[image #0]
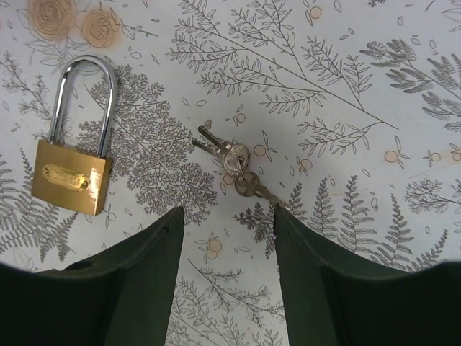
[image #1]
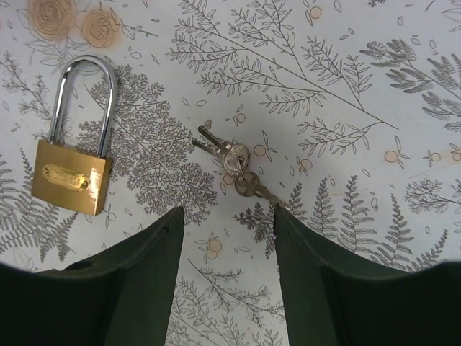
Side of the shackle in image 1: left.
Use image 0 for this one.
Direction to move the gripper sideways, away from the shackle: right.
